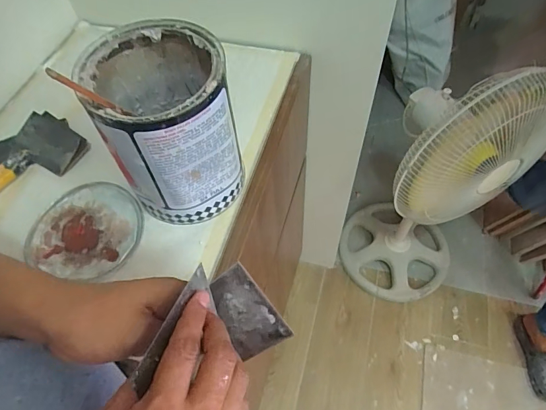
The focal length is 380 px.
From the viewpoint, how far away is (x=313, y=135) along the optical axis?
114.6 centimetres

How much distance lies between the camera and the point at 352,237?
61.60 inches

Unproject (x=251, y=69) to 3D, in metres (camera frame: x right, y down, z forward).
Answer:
(-0.042, -0.269, 0.754)

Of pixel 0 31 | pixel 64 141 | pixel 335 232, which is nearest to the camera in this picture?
pixel 0 31

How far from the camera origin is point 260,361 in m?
1.185

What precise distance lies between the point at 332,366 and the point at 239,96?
1016 millimetres

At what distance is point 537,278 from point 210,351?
5.233 ft

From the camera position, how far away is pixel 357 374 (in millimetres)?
1305

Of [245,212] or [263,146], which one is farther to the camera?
[263,146]

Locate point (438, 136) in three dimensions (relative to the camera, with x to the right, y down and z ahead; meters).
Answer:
(0.336, -0.139, 0.776)

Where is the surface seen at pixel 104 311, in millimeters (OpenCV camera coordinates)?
(-123, 78, 277)

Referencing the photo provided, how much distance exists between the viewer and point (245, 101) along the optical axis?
28.03 inches

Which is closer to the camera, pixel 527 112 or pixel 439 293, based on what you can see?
pixel 527 112

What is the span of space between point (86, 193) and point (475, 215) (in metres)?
1.508

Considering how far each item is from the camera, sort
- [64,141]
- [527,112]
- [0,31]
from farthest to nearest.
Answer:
[527,112], [64,141], [0,31]

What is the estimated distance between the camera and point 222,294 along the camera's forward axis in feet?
1.050

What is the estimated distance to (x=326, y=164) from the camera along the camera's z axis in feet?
4.015

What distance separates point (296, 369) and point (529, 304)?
0.885 metres

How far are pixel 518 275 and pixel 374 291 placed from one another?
0.572 m

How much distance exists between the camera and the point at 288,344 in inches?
54.16

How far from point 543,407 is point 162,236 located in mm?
1374

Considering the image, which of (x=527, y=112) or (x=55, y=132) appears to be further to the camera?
(x=527, y=112)

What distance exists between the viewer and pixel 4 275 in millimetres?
285
